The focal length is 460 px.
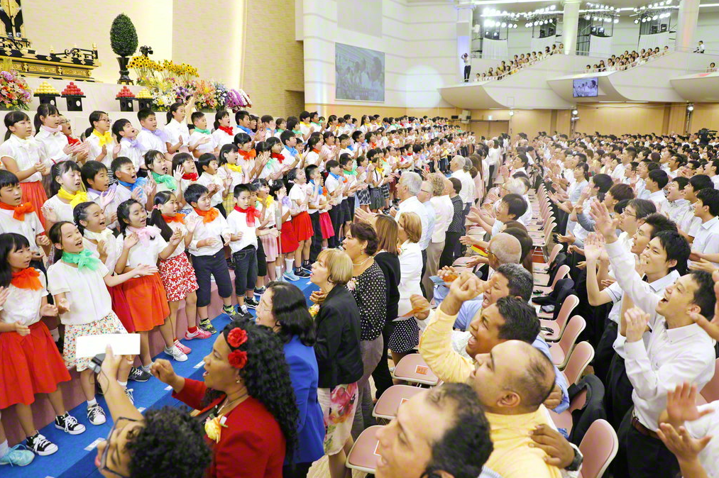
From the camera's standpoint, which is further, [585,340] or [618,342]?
[585,340]

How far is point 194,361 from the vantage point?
4054 mm

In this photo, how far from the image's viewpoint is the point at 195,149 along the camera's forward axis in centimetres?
623

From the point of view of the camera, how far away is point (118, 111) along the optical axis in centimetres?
770

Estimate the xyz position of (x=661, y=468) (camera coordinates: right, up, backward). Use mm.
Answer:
(1458, -1107, -2239)

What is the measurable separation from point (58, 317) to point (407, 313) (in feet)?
8.87

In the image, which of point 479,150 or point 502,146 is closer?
point 479,150

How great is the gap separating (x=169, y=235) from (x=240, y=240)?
84 cm

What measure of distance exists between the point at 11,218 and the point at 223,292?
184cm

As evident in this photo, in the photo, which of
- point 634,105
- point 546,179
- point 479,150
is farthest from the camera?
point 634,105

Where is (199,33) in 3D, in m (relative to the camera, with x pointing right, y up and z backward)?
(-4.63, 5.95, -13.45)

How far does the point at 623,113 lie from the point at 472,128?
7.98m

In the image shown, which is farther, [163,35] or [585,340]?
[163,35]

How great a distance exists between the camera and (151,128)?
5731mm

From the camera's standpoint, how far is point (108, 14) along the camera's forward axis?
1197cm

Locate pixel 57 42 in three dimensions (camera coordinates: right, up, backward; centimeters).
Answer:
(-723, 469, -1110)

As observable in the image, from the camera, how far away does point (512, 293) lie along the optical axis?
2613 mm

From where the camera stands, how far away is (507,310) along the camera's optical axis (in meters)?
2.11

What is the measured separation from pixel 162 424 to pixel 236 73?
15.0 meters

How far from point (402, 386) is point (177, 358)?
81.2 inches

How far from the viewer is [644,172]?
25.3 ft

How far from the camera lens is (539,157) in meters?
15.0

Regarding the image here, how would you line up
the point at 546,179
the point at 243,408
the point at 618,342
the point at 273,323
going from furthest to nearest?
the point at 546,179
the point at 618,342
the point at 273,323
the point at 243,408
